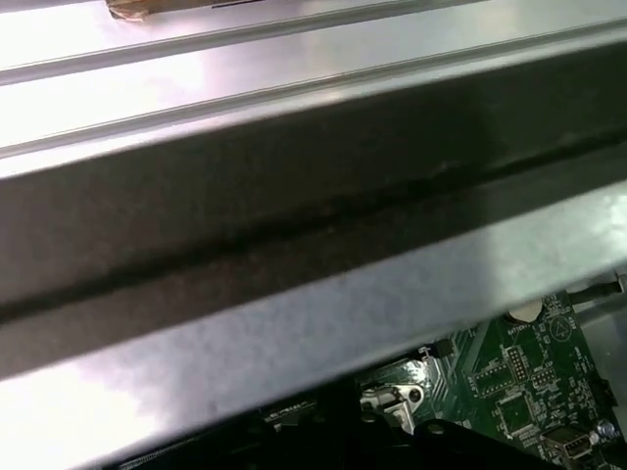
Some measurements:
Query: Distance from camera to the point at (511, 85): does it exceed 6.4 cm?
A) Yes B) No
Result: B) No
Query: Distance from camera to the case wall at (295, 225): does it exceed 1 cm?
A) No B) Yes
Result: B) Yes
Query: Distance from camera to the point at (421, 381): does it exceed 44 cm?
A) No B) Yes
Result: A) No
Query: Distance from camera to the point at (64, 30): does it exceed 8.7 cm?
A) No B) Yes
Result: B) Yes
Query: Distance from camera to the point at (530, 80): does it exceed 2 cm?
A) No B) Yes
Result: B) Yes
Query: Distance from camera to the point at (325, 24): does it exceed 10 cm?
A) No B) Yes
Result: B) Yes
